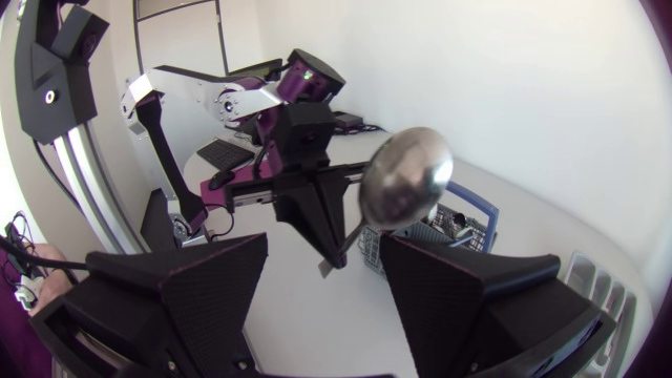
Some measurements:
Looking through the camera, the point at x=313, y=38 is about 1490 mm away.
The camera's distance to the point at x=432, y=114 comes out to 909 mm.
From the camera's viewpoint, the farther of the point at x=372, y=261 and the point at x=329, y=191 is the point at x=372, y=261.
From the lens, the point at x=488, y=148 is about 718 mm away.
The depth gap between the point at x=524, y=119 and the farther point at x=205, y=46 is 1666 mm.
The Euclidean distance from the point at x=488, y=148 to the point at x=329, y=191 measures 779 mm.
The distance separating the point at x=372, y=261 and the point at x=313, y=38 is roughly 1567 mm.
